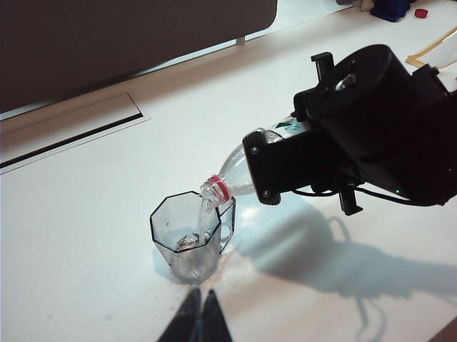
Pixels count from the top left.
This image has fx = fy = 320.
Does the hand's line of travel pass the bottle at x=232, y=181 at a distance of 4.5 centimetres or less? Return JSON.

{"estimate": false}

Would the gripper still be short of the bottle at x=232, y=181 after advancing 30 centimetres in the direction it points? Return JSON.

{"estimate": false}

